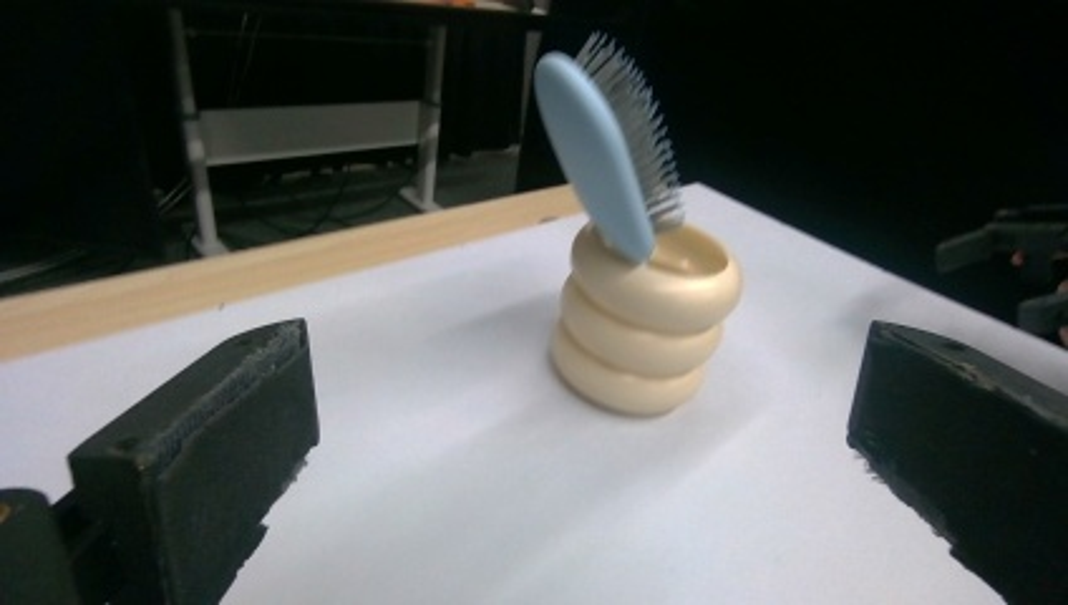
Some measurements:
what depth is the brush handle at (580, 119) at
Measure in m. 0.23
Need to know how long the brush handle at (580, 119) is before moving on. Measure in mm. 109
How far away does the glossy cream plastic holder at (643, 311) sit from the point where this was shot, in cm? 29
